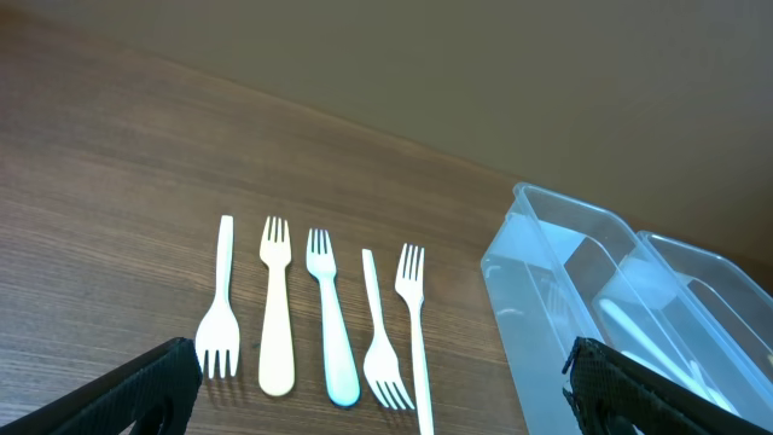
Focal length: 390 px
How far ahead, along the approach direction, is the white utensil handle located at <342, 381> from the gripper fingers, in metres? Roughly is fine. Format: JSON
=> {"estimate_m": 0.11}
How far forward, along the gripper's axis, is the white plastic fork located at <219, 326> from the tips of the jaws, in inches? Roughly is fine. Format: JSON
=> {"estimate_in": 5}
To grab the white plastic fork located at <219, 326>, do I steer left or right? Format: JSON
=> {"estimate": "left"}
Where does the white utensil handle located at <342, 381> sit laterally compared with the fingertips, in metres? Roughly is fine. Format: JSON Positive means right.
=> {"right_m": -0.03}
